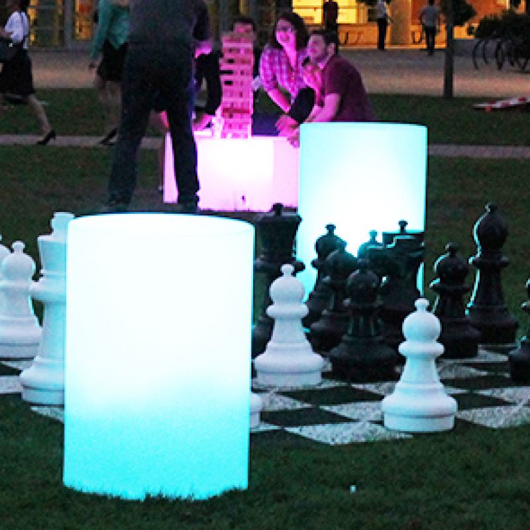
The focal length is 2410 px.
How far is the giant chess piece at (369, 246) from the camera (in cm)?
1031.7
